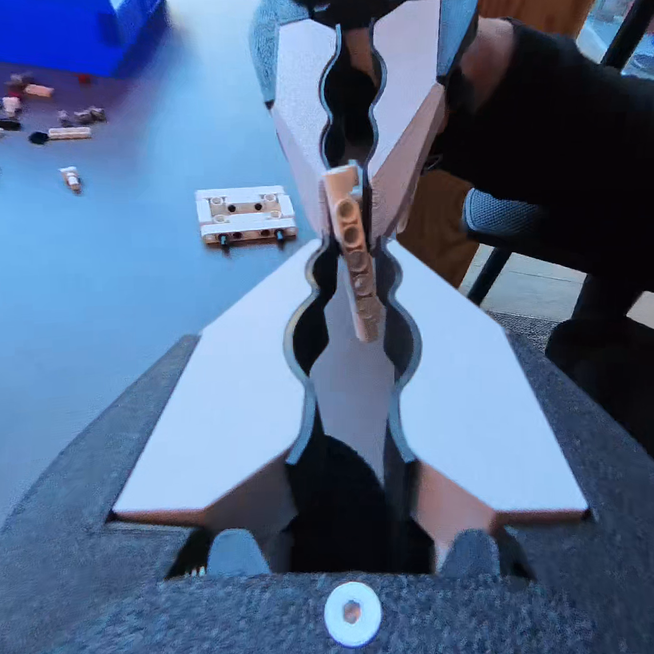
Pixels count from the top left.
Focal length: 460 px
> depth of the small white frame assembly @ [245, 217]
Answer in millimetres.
275
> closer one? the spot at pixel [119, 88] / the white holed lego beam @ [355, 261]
white holed lego beam @ [355, 261]
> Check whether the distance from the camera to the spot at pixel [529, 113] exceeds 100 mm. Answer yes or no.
yes
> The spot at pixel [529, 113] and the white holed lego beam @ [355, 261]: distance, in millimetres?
207
